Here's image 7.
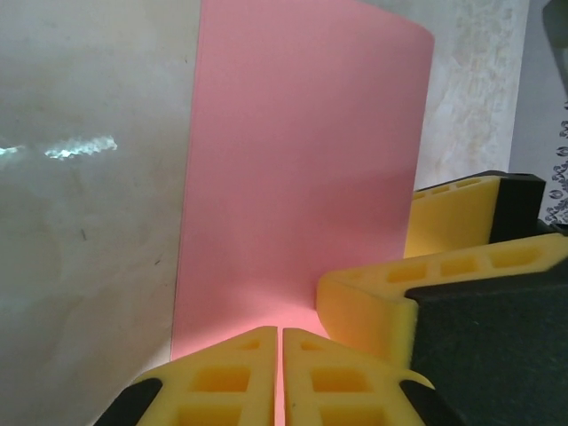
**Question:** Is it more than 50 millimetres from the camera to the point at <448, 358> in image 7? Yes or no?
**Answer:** Yes

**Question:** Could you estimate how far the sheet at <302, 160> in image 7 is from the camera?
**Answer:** Approximately 118 millimetres

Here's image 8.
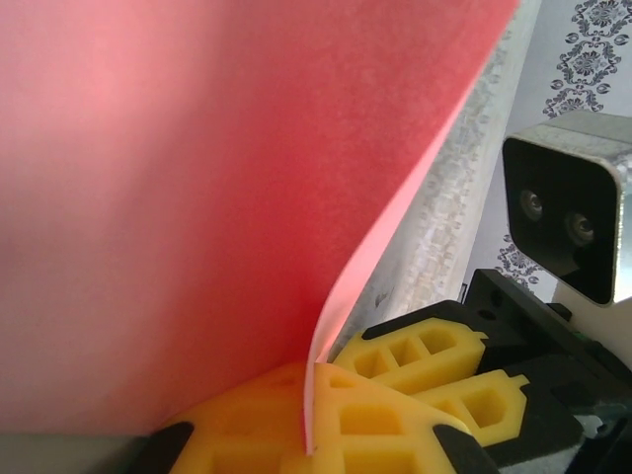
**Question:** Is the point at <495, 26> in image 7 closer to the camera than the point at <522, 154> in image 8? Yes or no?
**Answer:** No

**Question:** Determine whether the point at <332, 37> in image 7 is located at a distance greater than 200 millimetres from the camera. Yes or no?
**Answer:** No

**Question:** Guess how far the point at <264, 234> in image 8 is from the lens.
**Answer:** Approximately 71 millimetres

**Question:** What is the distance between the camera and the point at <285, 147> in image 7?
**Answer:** Approximately 113 millimetres

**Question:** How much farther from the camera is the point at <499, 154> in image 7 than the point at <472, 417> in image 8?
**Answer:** 278 millimetres

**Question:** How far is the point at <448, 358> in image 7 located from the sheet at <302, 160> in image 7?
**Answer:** Approximately 72 millimetres

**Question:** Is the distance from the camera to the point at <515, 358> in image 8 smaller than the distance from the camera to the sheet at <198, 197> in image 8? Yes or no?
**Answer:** No

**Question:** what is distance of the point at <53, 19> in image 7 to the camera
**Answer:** Approximately 65 millimetres

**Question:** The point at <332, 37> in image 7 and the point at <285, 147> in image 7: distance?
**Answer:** Approximately 43 millimetres

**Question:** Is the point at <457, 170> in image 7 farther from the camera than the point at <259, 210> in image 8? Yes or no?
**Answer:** Yes

